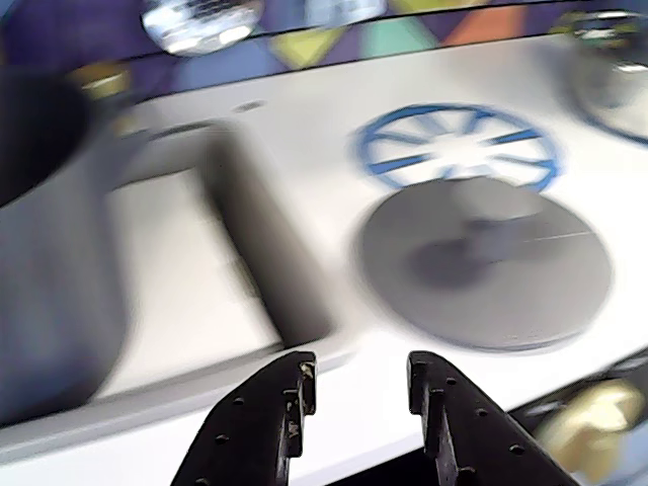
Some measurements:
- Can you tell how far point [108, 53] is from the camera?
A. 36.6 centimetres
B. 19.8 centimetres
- A
